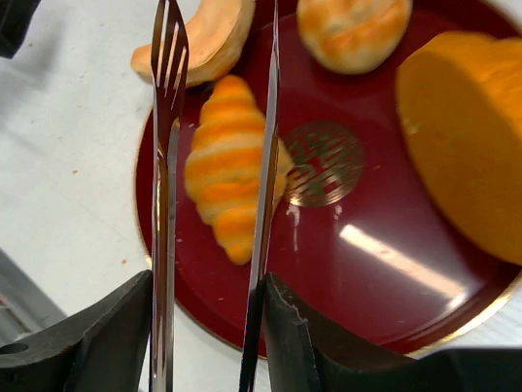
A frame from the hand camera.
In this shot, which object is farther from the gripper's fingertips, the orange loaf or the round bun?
round bun
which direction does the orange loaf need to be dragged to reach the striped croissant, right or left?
left
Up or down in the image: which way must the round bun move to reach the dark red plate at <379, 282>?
down
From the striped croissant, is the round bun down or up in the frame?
up
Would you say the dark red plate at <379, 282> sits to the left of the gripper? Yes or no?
no
